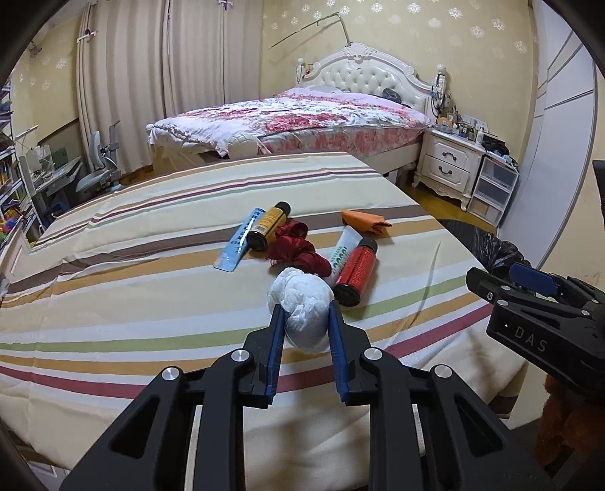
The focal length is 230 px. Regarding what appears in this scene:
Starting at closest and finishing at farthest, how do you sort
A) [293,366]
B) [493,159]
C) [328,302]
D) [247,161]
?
1. [328,302]
2. [293,366]
3. [247,161]
4. [493,159]

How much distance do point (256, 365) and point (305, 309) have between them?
0.137ft

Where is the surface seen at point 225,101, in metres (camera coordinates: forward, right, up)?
(2.472, -1.064, 2.031)

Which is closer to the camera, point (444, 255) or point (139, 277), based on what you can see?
point (139, 277)

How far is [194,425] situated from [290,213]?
0.24m

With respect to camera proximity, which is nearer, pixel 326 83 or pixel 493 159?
pixel 493 159

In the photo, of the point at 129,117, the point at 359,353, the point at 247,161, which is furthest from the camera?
the point at 129,117

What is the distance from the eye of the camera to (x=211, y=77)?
2126mm

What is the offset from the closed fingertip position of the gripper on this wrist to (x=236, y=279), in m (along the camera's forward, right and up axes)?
(0.069, -0.061, 0.012)

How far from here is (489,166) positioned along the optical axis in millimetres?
1297

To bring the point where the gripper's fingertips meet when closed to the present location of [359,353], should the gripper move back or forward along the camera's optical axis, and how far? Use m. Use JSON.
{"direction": "back", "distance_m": 0.053}

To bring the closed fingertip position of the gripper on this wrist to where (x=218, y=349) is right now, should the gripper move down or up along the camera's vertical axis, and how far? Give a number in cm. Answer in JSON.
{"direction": "down", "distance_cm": 3.4}

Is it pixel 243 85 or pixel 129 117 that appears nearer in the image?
pixel 129 117

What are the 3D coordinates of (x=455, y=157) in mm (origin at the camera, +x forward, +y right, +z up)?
(1437, 1178, 758)

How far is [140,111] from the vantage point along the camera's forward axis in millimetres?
1764

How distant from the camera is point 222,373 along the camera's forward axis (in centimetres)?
6.3

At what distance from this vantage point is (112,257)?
21.6 cm

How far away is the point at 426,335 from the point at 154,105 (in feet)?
10.09

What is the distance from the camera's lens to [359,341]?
0.276 ft

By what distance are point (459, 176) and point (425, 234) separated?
5.717 ft

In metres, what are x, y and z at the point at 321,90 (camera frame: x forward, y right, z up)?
(2.092, 0.169, 1.792)

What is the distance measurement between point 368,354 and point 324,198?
263 mm

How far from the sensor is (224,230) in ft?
0.83

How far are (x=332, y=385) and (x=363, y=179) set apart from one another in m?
0.32

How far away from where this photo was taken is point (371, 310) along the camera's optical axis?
6.97 inches

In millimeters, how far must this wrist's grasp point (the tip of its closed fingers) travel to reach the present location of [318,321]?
25

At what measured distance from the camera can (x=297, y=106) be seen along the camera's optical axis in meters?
1.29
